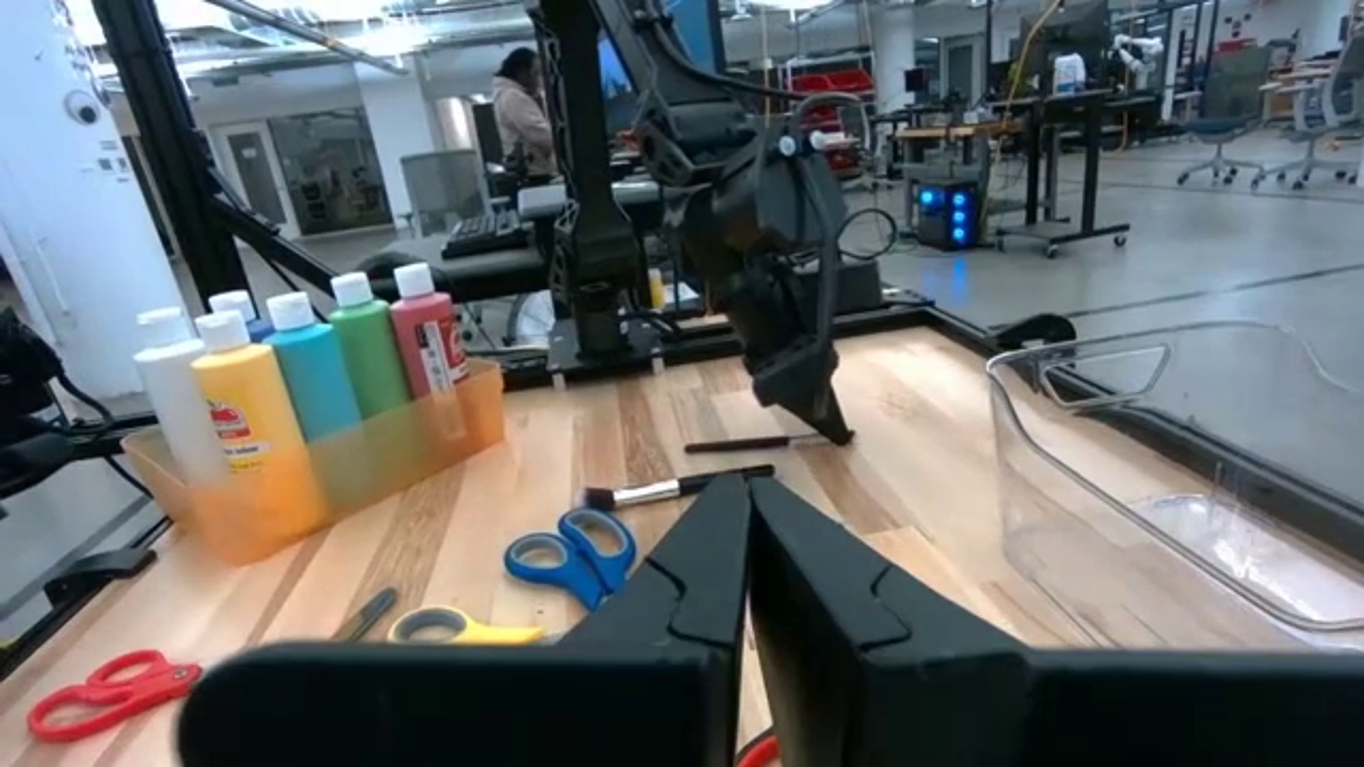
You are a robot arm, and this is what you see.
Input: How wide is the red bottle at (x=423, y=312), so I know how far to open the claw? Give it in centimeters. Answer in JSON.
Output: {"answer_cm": 4.4}
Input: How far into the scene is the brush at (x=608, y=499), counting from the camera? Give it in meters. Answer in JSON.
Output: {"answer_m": 0.480}
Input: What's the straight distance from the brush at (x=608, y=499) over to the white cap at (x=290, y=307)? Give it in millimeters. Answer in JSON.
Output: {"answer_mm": 272}
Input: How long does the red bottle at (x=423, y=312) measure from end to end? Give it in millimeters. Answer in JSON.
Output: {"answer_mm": 105}
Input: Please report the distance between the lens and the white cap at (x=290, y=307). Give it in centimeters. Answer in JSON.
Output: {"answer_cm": 50.3}
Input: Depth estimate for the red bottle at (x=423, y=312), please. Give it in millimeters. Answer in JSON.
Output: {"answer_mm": 547}
